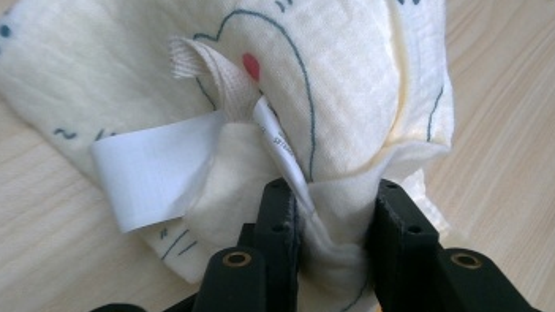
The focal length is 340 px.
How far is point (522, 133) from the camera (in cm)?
21.3
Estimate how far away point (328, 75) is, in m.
0.081
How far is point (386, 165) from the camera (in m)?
0.092
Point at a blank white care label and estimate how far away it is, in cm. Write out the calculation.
Location: (155, 167)
Edge pixels: (155, 127), (176, 218)
Apparent span = √((176 − 155)² + (218 − 127)²) = 93 px
Physical span ≈ 2.9 cm
Depth = focal length × physical span ÷ apparent span = 340 × 2.9 ÷ 93 = 10.6 cm
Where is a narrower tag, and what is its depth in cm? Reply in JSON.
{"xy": [282, 149], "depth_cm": 8.8}
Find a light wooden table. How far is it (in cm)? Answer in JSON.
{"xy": [535, 152], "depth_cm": 21.3}
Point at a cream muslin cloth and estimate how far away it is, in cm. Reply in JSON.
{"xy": [337, 81], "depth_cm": 8.1}
